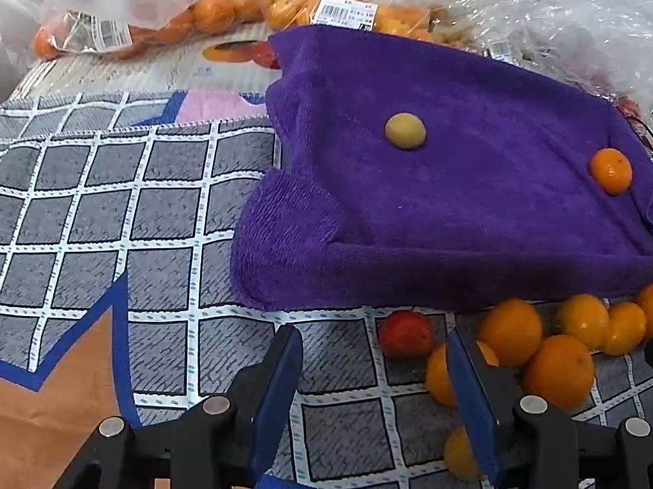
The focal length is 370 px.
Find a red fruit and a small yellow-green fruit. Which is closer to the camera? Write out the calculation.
Red fruit: at (406, 333), depth ≈ 15.2 cm
Small yellow-green fruit: at (406, 130), depth ≈ 22.2 cm
Compare the depths: 15.2 < 22.2
Closer to the camera: red fruit
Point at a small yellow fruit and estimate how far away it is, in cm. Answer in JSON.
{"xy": [461, 454], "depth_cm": 12.8}
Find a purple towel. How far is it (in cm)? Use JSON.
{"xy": [476, 186], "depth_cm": 23.4}
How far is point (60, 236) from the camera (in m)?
0.15
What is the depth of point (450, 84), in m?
0.29
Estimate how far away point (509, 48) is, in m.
0.31
